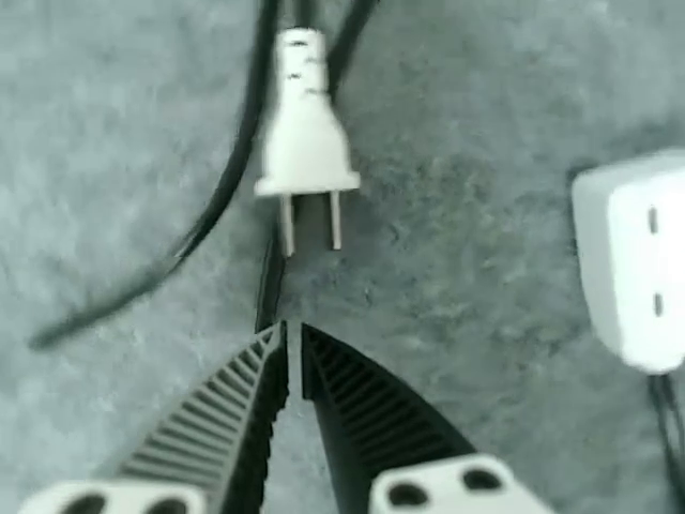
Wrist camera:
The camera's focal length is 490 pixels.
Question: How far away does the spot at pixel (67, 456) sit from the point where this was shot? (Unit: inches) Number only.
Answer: 4.8

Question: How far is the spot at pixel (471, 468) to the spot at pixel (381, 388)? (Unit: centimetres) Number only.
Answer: 2.5

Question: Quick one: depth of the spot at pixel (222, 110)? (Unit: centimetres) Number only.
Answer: 10.9

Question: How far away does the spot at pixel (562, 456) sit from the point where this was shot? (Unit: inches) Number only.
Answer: 4.9

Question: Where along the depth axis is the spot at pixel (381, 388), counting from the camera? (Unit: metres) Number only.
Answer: 0.092

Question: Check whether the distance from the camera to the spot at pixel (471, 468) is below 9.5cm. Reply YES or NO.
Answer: YES

